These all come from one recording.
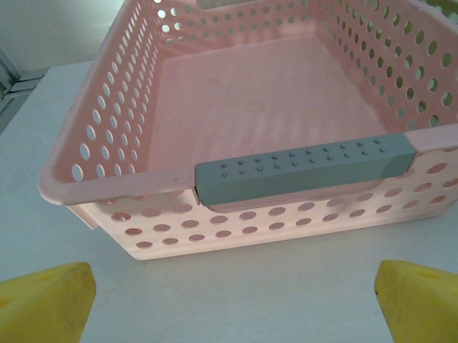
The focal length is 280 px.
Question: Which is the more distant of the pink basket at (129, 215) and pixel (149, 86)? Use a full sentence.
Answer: In this photo, of the pink basket at (129, 215) and pixel (149, 86), the more distant one is pixel (149, 86).

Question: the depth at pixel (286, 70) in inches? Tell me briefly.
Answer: The camera depth at pixel (286, 70) is 11 inches.

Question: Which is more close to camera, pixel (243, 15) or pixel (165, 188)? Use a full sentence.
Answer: In the comparison between pixel (243, 15) and pixel (165, 188), the closer to the camera is pixel (165, 188).

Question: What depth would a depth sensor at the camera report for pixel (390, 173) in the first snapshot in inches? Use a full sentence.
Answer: Pixel (390, 173) in the first snapshot has a depth from the camera of 4 inches.

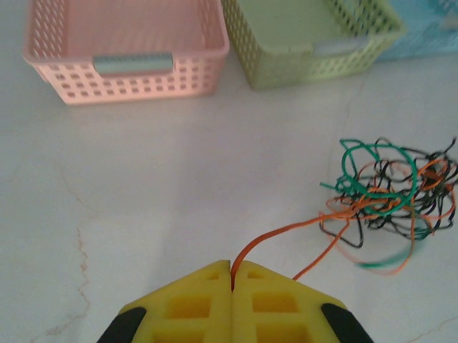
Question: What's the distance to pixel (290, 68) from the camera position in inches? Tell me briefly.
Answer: The camera depth at pixel (290, 68) is 15 inches.

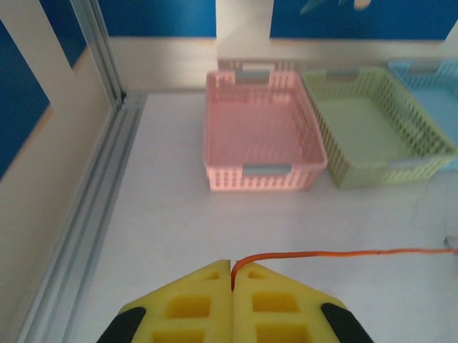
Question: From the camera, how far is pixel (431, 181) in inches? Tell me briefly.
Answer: From the lens, pixel (431, 181) is about 22 inches away.

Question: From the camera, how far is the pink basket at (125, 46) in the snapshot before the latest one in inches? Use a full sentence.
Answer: Judging by eye, the pink basket at (125, 46) in the snapshot before the latest one is 15 inches from the camera.

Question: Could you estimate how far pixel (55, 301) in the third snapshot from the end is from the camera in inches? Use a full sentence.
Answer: The camera sees pixel (55, 301) in the third snapshot from the end at a depth of 3 inches.

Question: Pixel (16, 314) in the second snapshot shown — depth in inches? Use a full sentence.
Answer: Pixel (16, 314) in the second snapshot shown sits 10 inches from the camera.

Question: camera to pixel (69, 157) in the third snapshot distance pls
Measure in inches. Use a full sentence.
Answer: The z-distance from the camera to pixel (69, 157) in the third snapshot is 22 inches.

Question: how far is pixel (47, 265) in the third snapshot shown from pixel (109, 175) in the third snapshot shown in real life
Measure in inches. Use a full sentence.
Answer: Measured point to point, pixel (109, 175) in the third snapshot shown and pixel (47, 265) in the third snapshot shown are 7 inches apart.

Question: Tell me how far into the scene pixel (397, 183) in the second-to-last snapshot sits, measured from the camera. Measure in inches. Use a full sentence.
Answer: Seen from the camera, pixel (397, 183) in the second-to-last snapshot lies at a depth of 14 inches.

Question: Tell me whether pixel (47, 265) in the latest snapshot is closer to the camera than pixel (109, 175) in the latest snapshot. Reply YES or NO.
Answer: YES

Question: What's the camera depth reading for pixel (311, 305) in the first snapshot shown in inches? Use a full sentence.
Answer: In camera coordinates, pixel (311, 305) in the first snapshot shown has a depth of 6 inches.

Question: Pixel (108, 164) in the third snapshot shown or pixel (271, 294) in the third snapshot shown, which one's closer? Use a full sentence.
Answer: Comparing how far pixel (271, 294) in the third snapshot shown and pixel (108, 164) in the third snapshot shown are from the camera, the nearer is pixel (271, 294) in the third snapshot shown.

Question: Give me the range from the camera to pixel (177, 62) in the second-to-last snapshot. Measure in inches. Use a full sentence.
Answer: Seen from the camera, pixel (177, 62) in the second-to-last snapshot lies at a depth of 12 inches.

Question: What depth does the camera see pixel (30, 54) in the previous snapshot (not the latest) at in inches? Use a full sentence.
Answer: Along the camera's viewing axis, pixel (30, 54) in the previous snapshot (not the latest) is 11 inches out.

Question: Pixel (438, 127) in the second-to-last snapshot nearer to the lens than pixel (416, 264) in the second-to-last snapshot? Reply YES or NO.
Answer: NO

